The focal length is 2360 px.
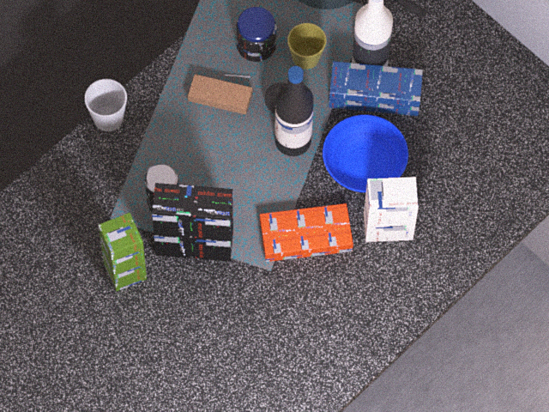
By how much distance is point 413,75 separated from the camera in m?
4.878

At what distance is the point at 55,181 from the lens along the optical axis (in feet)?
15.908

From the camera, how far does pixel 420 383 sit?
558.9cm

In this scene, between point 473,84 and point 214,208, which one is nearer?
point 214,208

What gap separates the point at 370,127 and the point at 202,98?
1.154ft

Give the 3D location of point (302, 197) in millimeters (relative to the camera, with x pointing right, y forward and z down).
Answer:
(57, 4839, -17)

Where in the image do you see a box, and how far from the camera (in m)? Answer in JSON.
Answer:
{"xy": [305, 233], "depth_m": 4.763}

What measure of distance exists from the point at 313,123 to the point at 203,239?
0.394 m

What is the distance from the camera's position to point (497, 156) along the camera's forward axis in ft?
16.018

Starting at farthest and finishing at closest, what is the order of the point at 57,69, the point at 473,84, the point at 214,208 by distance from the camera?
the point at 57,69 → the point at 473,84 → the point at 214,208

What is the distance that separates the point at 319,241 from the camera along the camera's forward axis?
15.602ft

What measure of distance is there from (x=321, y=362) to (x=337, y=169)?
1.371 feet

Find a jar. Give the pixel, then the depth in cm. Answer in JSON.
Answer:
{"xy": [256, 34], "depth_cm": 487.7}

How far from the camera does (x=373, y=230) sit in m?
4.749

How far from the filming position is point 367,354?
4702 millimetres

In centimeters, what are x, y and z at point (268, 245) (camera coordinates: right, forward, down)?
(-1.3, 475.1, 7.8)

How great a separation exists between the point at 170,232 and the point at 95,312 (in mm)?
231

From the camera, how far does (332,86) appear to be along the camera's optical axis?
15.961 feet

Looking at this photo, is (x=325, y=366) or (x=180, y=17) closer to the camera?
(x=325, y=366)
